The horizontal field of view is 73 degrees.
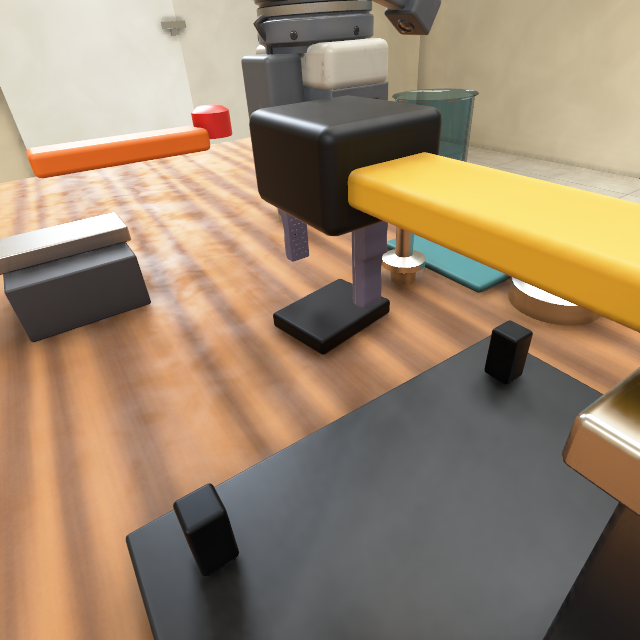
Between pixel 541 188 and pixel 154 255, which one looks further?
pixel 154 255

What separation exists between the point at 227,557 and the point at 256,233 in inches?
16.25

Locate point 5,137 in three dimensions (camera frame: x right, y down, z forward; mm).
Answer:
(-1954, -1134, 2666)

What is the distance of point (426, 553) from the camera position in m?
0.17

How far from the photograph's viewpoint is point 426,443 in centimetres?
21.4

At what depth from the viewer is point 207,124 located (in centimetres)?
39.9

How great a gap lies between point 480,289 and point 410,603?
27.9cm

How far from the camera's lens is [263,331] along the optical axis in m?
0.35

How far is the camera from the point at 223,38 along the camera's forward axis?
9.812ft

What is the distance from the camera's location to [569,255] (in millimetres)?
82

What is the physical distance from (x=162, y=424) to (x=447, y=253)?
0.31 m

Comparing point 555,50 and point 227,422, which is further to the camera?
point 555,50

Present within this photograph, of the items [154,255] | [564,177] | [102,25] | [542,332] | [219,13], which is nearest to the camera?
[542,332]

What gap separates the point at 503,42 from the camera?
3.44m

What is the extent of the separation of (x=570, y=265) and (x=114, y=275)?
1.199 ft

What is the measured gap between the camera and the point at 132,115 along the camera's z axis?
113.91 inches

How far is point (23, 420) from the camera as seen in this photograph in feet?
0.93

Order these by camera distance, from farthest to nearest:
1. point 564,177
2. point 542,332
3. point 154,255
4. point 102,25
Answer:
point 564,177, point 102,25, point 154,255, point 542,332

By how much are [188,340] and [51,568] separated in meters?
0.18

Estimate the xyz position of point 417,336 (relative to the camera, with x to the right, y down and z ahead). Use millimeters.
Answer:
(76, 13, 334)

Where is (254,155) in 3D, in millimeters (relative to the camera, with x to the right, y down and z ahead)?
(-25, -63, 164)

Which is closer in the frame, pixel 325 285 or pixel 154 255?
pixel 325 285

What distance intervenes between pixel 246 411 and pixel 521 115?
13.305 feet
